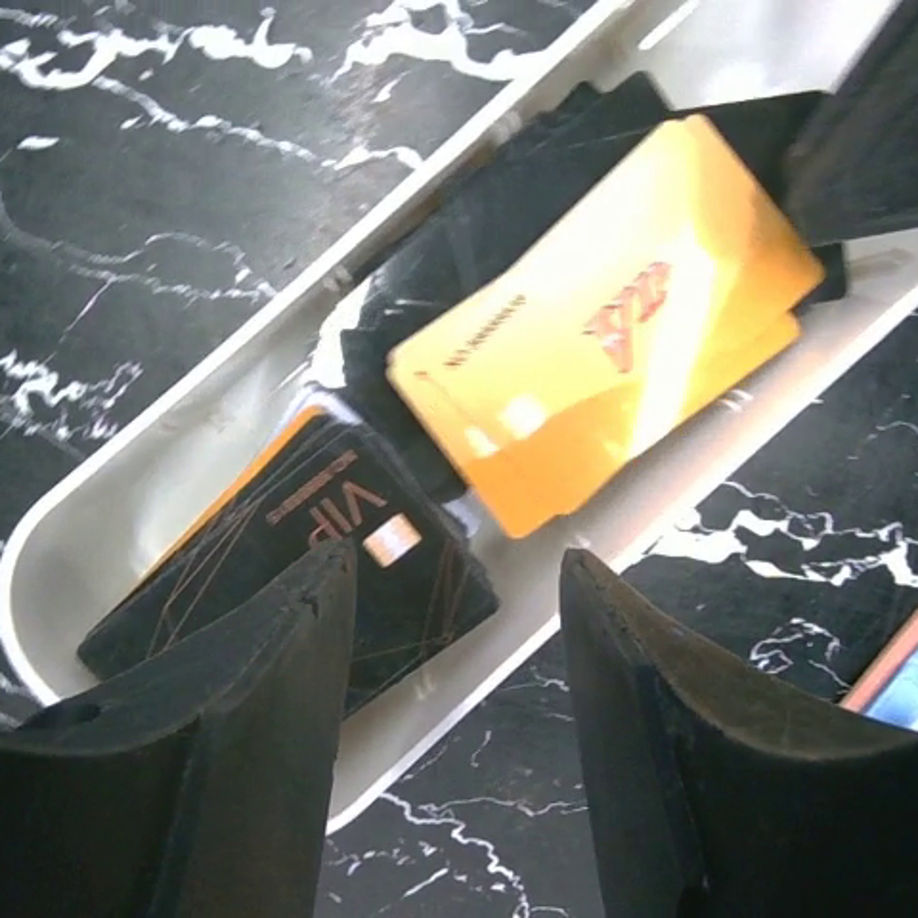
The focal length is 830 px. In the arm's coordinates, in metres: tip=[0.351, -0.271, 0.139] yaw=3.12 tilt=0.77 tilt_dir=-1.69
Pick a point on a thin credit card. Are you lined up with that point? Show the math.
Thin credit card: at (326, 488)
Spot straight below the gripper: (436, 518)
Error right in the picture ≈ -0.025 m
Error up in the picture ≈ 0.007 m
Picture right, in the arm's axes = (cos(yaw), sin(yaw)) = (cos(3.12), sin(3.12)) = (-1.000, 0.022)
Picture up, in the arm's axes = (-sin(yaw), cos(yaw)) = (-0.022, -1.000)
Move = error right × picture right + error up × picture up = -0.025 × (-1.000, 0.022) + 0.007 × (-0.022, -1.000) = (0.025, -0.008) m
Target = tip + move = (0.351, -0.271) + (0.025, -0.008) = (0.376, -0.279) m
Distance to move = √(0.025² + (-0.008)²) = 0.026 m
Lined up (within 0.02 m)? 0.026 ≥ 0.02, so no
